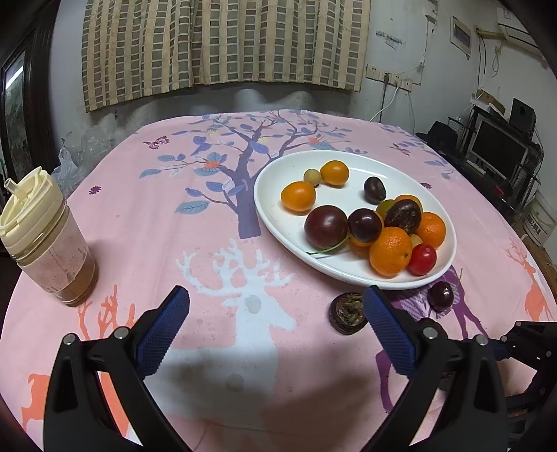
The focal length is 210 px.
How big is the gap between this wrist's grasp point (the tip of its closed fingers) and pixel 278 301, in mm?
48

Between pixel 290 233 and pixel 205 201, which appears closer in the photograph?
pixel 290 233

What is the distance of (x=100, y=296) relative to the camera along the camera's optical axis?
0.148 m

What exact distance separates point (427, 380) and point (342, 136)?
0.546m

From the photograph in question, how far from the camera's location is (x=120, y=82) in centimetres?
63.6

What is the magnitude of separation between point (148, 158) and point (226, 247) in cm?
29.1

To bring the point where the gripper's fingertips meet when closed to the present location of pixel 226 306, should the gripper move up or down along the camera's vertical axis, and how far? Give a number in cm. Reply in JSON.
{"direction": "down", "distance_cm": 2.8}

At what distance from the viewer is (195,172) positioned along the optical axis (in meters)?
0.314

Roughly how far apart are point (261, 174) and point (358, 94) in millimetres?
1075

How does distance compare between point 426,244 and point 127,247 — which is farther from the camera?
point 127,247

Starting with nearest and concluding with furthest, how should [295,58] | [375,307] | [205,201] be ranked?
[375,307] < [205,201] < [295,58]

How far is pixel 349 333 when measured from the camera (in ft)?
0.476

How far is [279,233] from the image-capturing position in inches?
6.99

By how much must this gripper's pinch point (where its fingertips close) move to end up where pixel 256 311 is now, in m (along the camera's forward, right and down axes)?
(0.032, -0.015, 0.032)

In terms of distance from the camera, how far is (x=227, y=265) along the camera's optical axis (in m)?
0.193

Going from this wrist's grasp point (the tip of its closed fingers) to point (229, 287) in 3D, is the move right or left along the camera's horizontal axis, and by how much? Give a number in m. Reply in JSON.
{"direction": "left", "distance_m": 0.039}

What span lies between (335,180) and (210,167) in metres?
0.196

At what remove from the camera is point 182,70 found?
2.022 feet

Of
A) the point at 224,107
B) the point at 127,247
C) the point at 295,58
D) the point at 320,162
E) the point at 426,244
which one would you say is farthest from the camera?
the point at 224,107

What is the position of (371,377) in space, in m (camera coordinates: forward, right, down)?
(0.121, 0.073, 0.112)

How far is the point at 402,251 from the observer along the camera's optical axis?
0.528ft

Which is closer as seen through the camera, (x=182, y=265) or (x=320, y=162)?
(x=182, y=265)

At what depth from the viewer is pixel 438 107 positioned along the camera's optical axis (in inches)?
37.61

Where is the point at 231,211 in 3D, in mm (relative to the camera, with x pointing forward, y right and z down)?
(250, -52, -21)

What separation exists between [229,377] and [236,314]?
52 mm

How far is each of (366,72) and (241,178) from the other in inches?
43.32

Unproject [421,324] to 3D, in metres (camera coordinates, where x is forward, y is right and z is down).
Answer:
(0.067, 0.061, 0.040)
